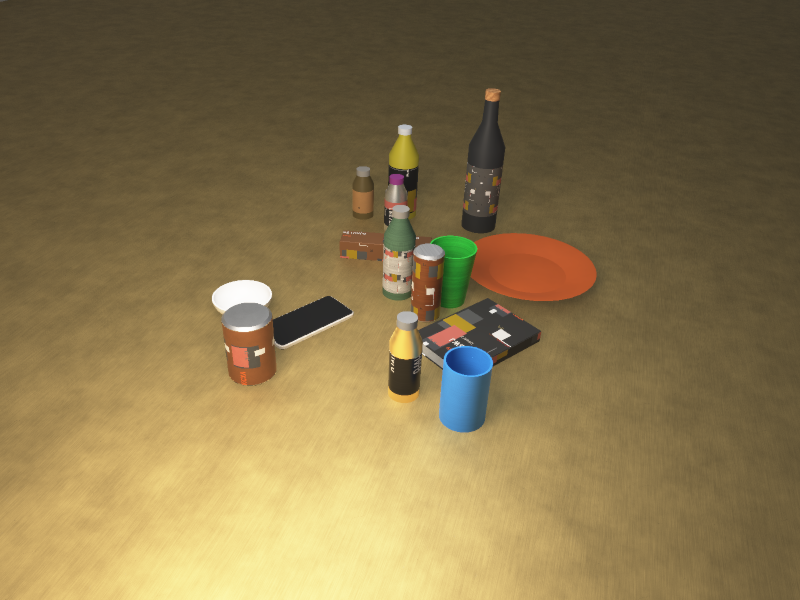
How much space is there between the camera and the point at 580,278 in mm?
1306

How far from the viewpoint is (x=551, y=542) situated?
81.2 cm

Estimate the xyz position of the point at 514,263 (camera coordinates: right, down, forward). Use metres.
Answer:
(0.232, -0.074, 1.363)

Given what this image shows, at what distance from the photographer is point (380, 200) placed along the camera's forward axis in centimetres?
159.9

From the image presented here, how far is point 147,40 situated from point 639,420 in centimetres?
264.0

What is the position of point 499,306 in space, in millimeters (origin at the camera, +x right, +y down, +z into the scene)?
(177, 12, 1198)

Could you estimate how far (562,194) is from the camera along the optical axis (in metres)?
1.665

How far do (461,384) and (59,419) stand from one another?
1.876 feet

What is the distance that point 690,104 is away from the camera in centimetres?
233.9

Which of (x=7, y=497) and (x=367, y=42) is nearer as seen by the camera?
(x=7, y=497)

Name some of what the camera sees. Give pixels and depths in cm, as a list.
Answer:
- bottle (406, 165): 144.5 cm
- bowl (241, 294): 121.9 cm

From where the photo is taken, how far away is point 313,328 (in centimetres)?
114.5

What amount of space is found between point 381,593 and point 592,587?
0.240 meters

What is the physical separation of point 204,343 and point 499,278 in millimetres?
567

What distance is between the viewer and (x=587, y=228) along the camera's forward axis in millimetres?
1515

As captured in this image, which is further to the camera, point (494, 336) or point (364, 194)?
point (364, 194)

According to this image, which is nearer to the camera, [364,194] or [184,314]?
[184,314]

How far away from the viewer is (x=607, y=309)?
1242 mm
